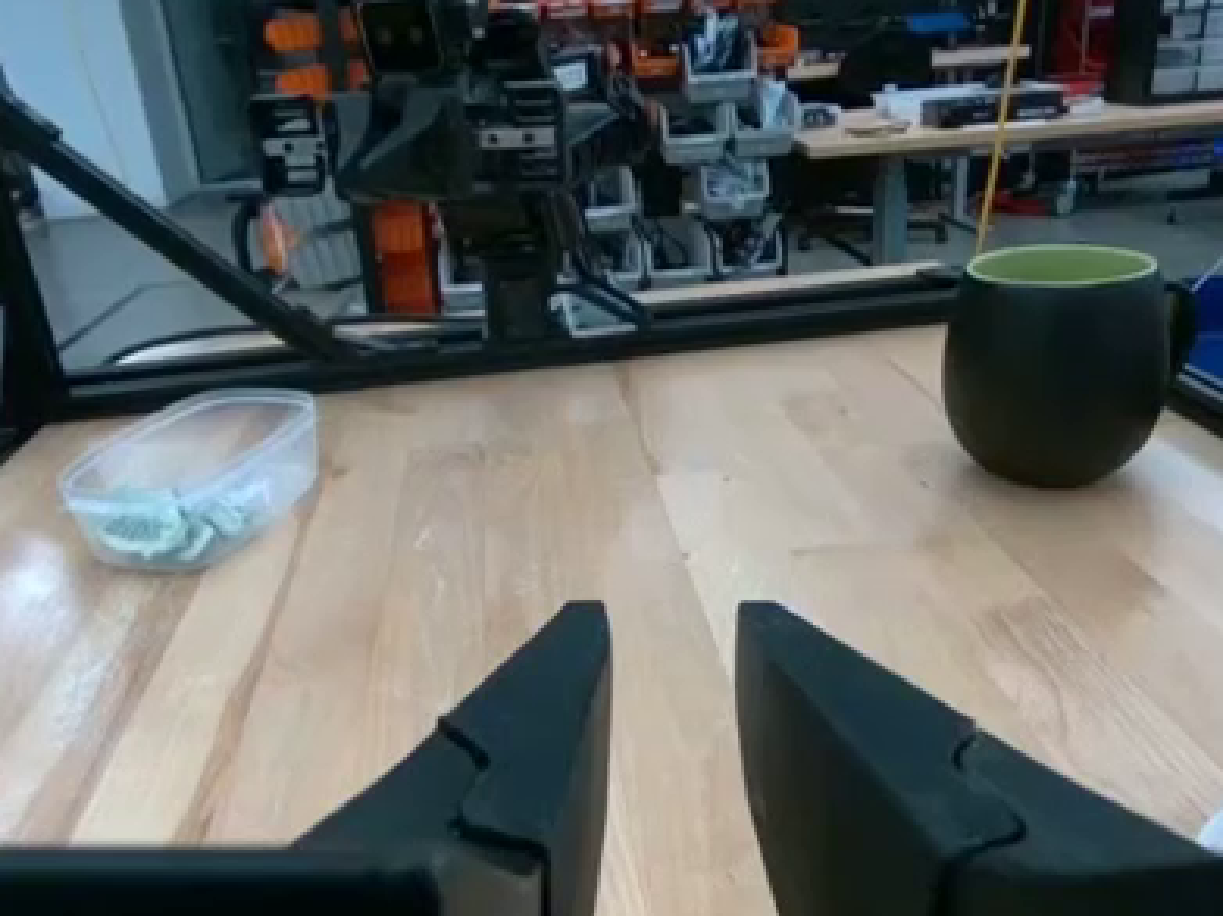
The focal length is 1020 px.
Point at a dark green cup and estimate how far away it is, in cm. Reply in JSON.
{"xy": [1074, 323], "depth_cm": 45.6}
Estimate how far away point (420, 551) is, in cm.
50.4
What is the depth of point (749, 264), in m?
2.535
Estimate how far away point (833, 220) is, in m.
3.445
